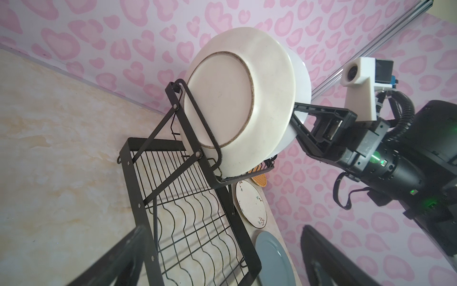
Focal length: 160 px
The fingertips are 319 mm off the work surface.
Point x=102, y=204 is 0 mm above the work surface.
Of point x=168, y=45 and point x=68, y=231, point x=68, y=231 is lower.
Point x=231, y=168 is 274 mm above the work surface.
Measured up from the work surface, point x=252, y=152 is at 315 mm.
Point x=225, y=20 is 376 mm above the work surface.
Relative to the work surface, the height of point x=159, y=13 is 267 mm.
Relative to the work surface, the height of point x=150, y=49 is 173 mm.
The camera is 393 mm above the work surface.
